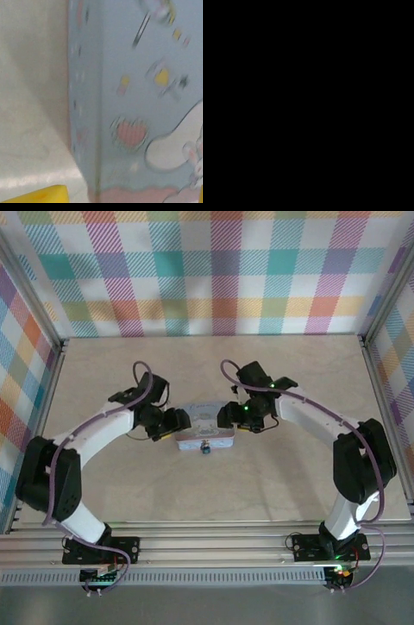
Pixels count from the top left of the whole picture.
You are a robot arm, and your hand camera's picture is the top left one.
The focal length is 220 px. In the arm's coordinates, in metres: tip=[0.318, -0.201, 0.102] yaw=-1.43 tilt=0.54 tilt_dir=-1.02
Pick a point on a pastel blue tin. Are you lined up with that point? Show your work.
Pastel blue tin: pixel (180, 91)
Going straight down, the gripper lands at: (123, 184)
Error right in the picture ≈ 0.029 m
Error up in the picture ≈ 0.042 m
Picture right, in the arm's axes = (cos(yaw), sin(yaw)) = (cos(-1.43), sin(-1.43)) = (0.140, -0.990)
Picture up, in the arm's axes = (-sin(yaw), cos(yaw)) = (0.990, 0.140)
Move = error right × picture right + error up × picture up = 0.029 × (0.140, -0.990) + 0.042 × (0.990, 0.140) = (0.046, -0.023) m
Goal = tip + move = (0.318, -0.201) + (0.046, -0.023) = (0.364, -0.224) m
Length of the move = √(0.046² + (-0.023)²) = 0.051 m
Lined up (within 0.02 m)? 0.051 ≥ 0.02, so no
